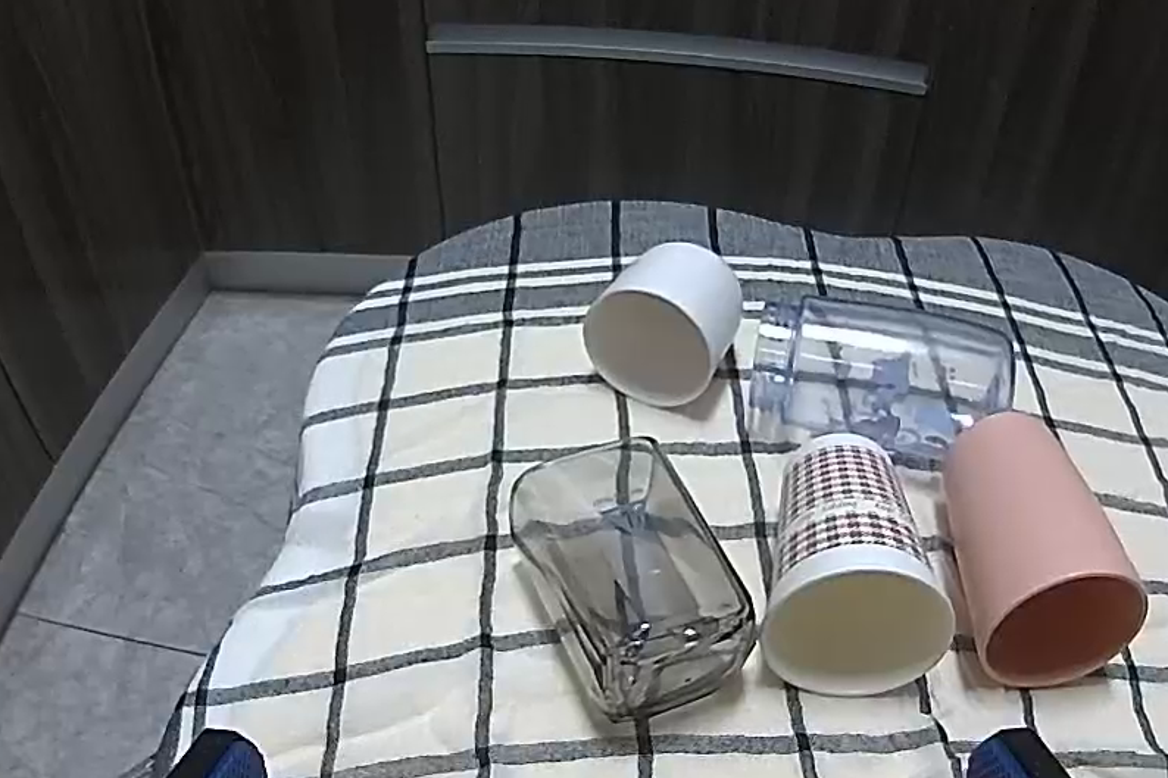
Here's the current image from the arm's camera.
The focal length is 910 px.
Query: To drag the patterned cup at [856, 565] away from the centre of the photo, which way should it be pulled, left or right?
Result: right
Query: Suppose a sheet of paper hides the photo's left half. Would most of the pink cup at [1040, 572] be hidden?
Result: no
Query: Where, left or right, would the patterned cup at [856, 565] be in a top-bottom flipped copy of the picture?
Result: right
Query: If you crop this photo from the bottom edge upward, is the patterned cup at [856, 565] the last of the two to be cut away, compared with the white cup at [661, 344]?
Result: no
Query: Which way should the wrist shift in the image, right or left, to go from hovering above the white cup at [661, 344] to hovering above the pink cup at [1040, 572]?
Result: right
